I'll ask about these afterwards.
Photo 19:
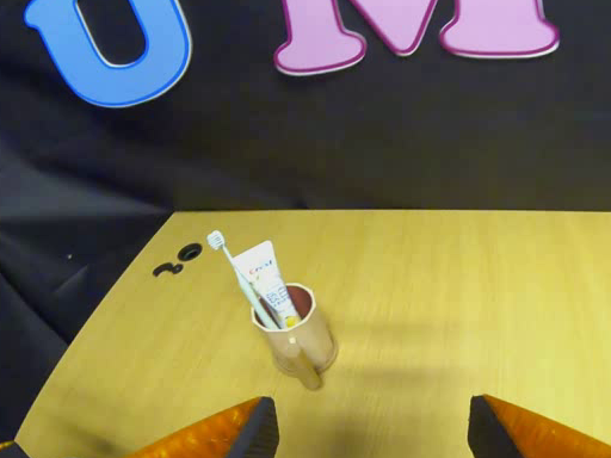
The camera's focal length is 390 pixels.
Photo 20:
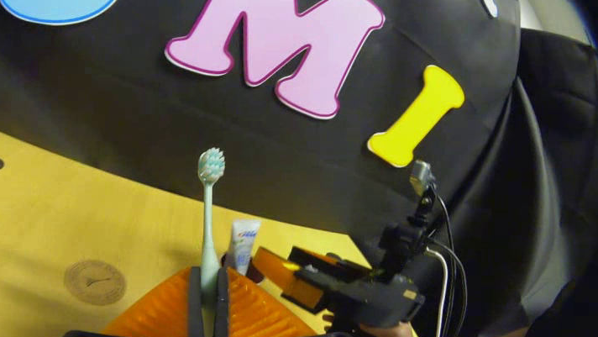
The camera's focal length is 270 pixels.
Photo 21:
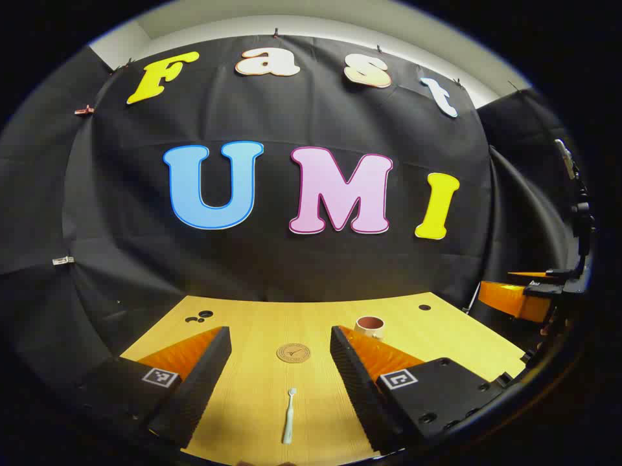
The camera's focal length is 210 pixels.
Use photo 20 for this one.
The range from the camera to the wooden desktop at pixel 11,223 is 0.230 meters.
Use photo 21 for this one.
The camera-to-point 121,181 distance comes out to 0.508 meters.
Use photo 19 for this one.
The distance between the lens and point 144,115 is 0.593 meters.
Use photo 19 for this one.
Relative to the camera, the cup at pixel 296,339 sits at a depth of 0.416 meters.
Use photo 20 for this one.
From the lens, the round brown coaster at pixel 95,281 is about 0.272 meters away.
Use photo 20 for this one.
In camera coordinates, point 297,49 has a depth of 0.448 meters.
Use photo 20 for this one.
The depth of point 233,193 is 0.613 meters.
